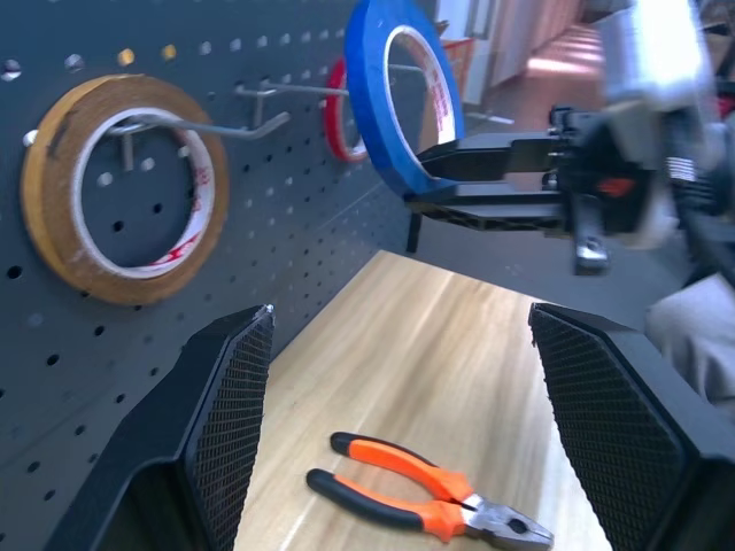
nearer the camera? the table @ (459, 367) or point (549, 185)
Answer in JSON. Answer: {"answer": "point (549, 185)"}
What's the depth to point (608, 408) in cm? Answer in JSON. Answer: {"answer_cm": 7.3}
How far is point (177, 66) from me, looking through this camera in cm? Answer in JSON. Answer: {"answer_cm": 21.9}
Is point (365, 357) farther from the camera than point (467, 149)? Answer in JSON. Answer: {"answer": true}
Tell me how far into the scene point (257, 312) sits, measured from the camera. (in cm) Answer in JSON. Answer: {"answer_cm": 9.7}
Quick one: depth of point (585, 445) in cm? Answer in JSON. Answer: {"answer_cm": 8.0}
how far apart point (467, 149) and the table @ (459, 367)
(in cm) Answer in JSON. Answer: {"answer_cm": 23.4}
